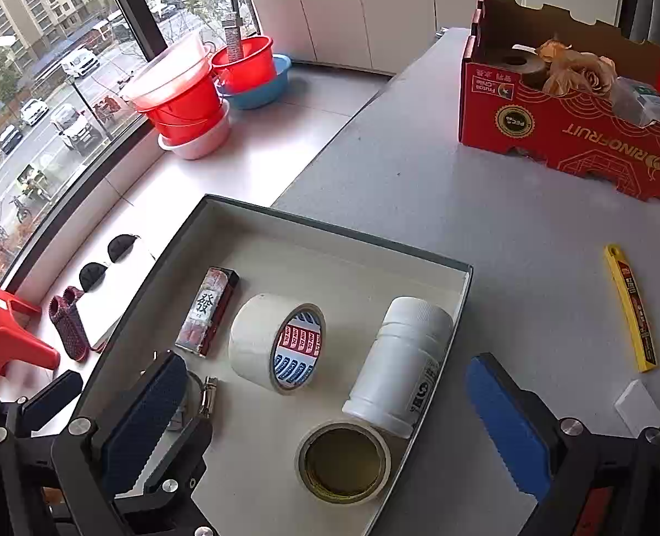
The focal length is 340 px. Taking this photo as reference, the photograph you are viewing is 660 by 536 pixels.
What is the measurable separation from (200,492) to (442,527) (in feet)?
0.488

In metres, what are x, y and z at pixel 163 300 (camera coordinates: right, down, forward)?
(-0.129, 0.026, 0.240)

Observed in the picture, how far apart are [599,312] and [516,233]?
8.9 cm

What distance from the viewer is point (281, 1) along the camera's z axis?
1103 millimetres

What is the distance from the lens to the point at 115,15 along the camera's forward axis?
34.38 inches

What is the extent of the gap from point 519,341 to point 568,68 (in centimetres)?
29.7

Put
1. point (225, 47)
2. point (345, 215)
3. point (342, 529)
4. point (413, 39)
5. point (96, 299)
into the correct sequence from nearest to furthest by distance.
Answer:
point (342, 529) → point (345, 215) → point (96, 299) → point (413, 39) → point (225, 47)

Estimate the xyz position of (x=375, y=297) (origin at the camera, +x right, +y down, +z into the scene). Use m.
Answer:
(0.030, 0.019, 0.220)

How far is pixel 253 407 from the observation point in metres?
0.196

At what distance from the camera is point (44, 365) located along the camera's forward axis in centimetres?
83.5

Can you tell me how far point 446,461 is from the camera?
16.4cm

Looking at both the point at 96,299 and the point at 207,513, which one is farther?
the point at 96,299

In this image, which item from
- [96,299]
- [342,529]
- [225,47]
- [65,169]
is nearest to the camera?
[342,529]

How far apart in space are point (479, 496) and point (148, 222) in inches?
49.82

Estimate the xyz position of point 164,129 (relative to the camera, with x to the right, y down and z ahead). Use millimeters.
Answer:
(-629, -522, 1099)

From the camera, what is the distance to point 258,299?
17.4cm

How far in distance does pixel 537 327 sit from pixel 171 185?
130.3cm

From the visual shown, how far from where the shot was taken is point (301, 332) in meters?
0.183

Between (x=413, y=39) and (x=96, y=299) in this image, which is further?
(x=413, y=39)

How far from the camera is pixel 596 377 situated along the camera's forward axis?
0.163 metres

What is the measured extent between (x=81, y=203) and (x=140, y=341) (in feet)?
4.180

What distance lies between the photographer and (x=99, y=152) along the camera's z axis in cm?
115.7

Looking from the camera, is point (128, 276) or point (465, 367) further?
point (128, 276)
